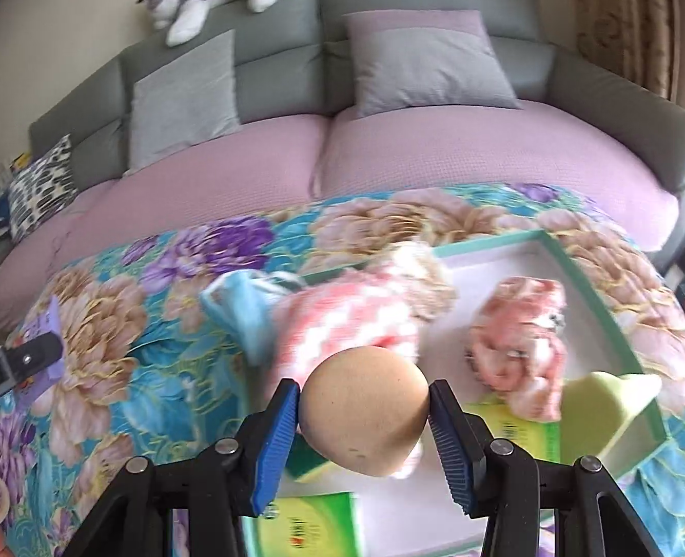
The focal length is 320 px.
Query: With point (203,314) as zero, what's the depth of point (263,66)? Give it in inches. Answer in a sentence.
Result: The additional distance from the camera to point (263,66), beyond point (203,314), is 19.3 inches.
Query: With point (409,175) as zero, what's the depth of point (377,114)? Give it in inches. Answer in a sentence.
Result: The additional distance from the camera to point (377,114), beyond point (409,175), is 8.2 inches.
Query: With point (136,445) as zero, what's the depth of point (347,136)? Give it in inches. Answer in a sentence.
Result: The additional distance from the camera to point (347,136), beyond point (136,445), is 15.7 inches.
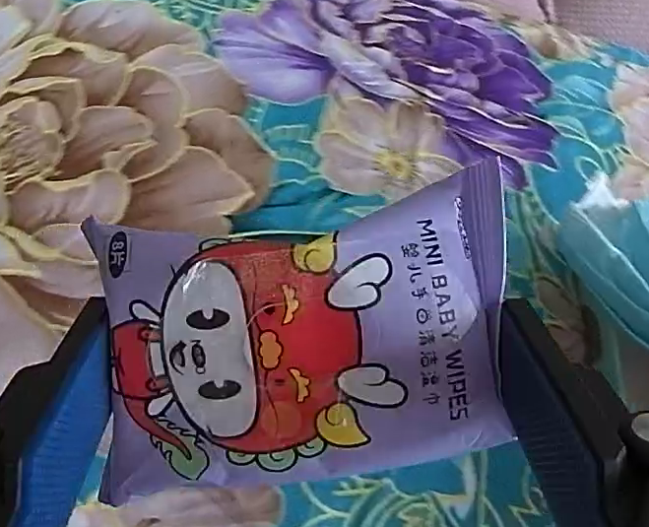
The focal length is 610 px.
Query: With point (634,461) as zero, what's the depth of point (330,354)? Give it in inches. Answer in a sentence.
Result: The additional distance from the camera to point (330,354), beyond point (634,461), is 1.3 inches.
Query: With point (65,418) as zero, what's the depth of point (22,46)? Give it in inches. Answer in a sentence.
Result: The additional distance from the camera to point (22,46), beyond point (65,418), is 8.5 inches.
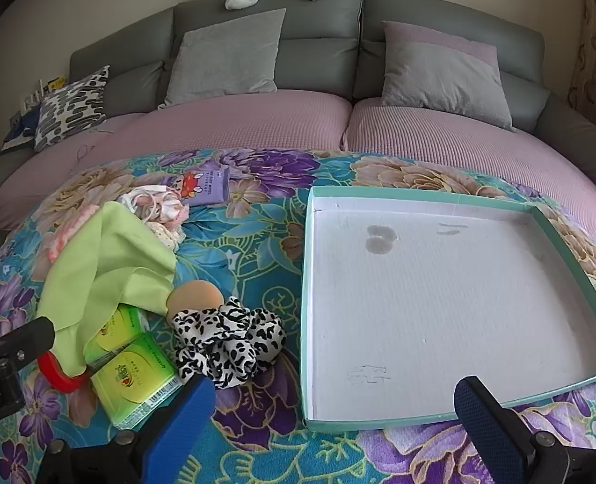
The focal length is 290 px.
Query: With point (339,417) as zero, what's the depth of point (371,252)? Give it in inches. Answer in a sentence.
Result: The additional distance from the camera to point (371,252), beyond point (339,417), is 4.2 inches.
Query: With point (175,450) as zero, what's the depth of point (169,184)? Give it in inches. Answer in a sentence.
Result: The additional distance from the camera to point (169,184), beyond point (175,450), is 11.2 inches.
